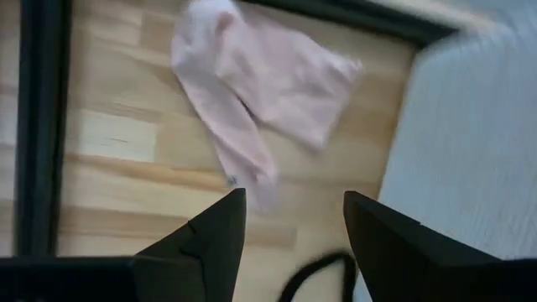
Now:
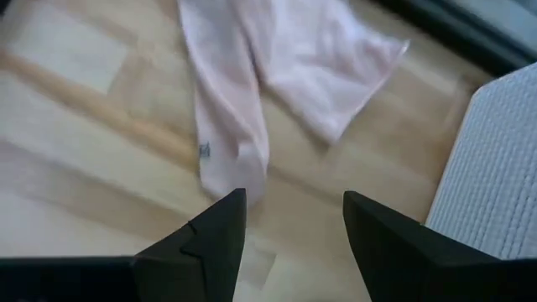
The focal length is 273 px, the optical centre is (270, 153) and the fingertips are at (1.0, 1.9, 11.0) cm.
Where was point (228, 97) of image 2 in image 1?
[238, 142]
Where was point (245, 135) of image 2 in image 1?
[256, 164]
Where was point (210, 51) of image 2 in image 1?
[214, 111]
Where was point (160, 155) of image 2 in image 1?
[204, 190]
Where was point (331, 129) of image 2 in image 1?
[316, 140]
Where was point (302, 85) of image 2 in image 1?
[287, 113]
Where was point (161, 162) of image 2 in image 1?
[208, 195]
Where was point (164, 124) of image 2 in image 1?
[199, 169]
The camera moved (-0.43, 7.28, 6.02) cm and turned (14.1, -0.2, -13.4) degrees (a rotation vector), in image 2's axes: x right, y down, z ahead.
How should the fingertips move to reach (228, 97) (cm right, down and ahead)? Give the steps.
Same point in image 1: (238, 142)
Lens distortion: small
Without the rotation = (238, 142) rotated by (-14.1, 0.2, 13.4) degrees = (234, 202)
Shift in y = 202 - 97 = 105 px
Pixels from centre = 202 - 153 = 49 px
Depth = (focal length * move down - pixels from centre * move ahead) / shift = (273 * 7.28 - 49 * 6.02) / 105 = (1987.44 - 294.98) / 105 = 1692.46 / 105 = 16.1 cm
Right of the camera = (x - centre x) * depth / focal length = (228 - 270) * 16.1 / 273 = -2.5 cm
Down from the camera = (y - centre y) * depth / focal length = (97 - 153) * 16.1 / 273 = -3.3 cm
From the fingertips = (right, down, depth) - fingertips = (-2.5, -3.3, 16.1) - (1.0, 1.9, 11.0) = (-3.5, -5.2, 5.1) cm
Between the fingers? no
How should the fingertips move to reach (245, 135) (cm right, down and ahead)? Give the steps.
Same point in image 1: (256, 164)
Lens distortion: small
Without the rotation = (256, 164) rotated by (-14.1, 0.2, 13.4) degrees = (246, 229)
Shift in y = 229 - 135 = 94 px
Pixels from centre = 229 - 153 = 76 px
Depth = (focal length * move down - pixels from centre * move ahead) / shift = (273 * 7.28 - 76 * 6.02) / 94 = (1987.44 - 457.52) / 94 = 1529.92 / 94 = 16.3 cm
Right of the camera = (x - centre x) * depth / focal length = (245 - 270) * 16.3 / 273 = -1.5 cm
Down from the camera = (y - centre y) * depth / focal length = (135 - 153) * 16.3 / 273 = -1.1 cm
From the fingertips = (right, down, depth) - fingertips = (-1.5, -1.1, 16.3) - (1.0, 1.9, 11.0) = (-2.5, -3.0, 5.3) cm
Between the fingers? no
